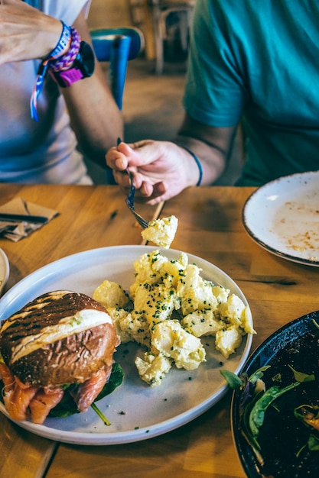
Question: Give me the depth of the silver fork seen at <131, 204>. Roughly is fine. Answer in a sentence.
Answer: The camera is 83 centimetres from the silver fork seen at <131, 204>.

